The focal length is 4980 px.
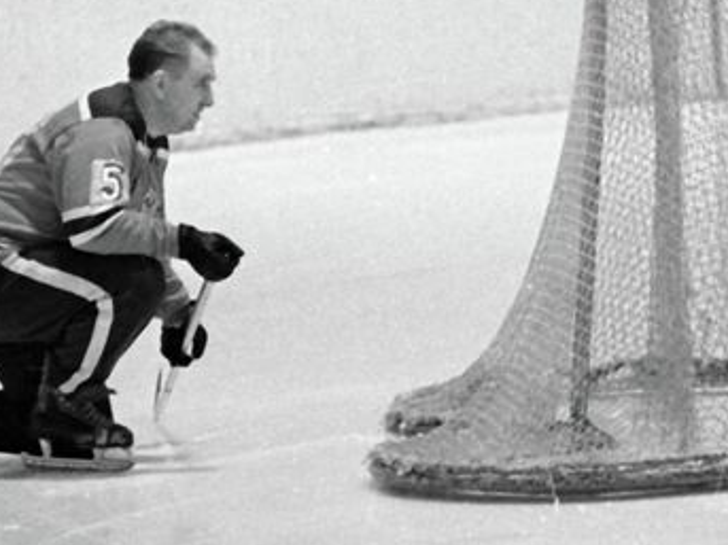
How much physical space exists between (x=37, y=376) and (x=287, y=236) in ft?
17.2

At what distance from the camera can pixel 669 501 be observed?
790 cm

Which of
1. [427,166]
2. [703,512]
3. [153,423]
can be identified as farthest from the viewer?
[427,166]

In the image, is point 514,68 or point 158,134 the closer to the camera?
point 158,134

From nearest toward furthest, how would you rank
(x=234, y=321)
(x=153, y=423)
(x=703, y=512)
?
1. (x=703, y=512)
2. (x=153, y=423)
3. (x=234, y=321)

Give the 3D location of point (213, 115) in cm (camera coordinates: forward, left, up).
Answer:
(1868, 56, 59)

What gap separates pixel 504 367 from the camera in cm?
876

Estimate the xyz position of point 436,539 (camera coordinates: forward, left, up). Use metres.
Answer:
(7.61, -0.11, -0.41)

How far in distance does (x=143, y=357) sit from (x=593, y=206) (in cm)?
299

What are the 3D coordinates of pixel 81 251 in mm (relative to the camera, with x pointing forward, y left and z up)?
(8952, 506, 38)

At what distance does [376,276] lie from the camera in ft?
41.9

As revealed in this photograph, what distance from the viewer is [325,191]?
1603 centimetres

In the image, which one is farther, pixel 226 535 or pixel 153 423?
pixel 153 423

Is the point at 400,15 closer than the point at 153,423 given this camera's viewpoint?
No

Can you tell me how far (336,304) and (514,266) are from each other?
85 centimetres

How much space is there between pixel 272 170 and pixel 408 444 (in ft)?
28.5

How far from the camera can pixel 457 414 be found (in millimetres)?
8778

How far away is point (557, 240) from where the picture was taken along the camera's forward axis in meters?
8.59

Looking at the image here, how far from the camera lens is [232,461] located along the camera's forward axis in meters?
9.00

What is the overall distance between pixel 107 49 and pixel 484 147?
4.87 ft

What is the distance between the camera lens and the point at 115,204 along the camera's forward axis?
868cm

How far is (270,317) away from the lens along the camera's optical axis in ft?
39.0

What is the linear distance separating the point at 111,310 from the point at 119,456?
0.26 m
